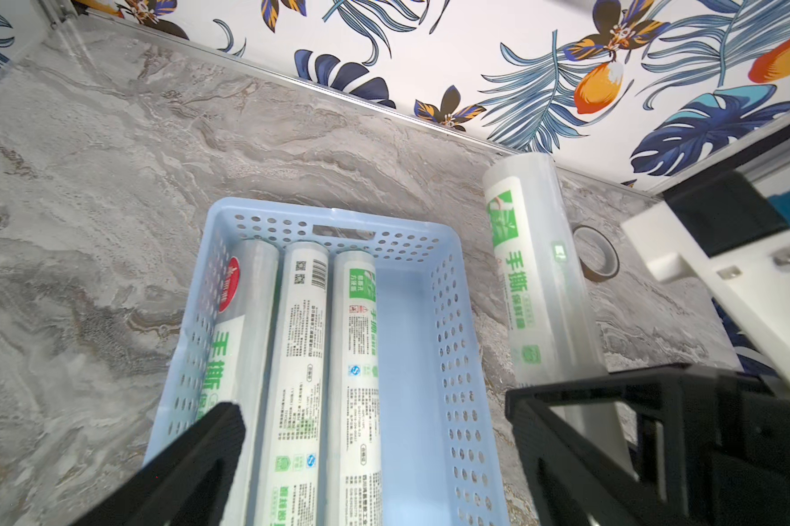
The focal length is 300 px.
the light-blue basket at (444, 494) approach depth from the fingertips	0.096 m
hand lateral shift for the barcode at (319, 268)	0.062 m left
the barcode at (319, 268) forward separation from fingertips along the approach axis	0.205 m
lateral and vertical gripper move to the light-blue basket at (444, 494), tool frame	0.063 m right; 0.240 m down
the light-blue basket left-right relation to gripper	right
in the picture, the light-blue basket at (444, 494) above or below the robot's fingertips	below
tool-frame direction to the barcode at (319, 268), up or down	down
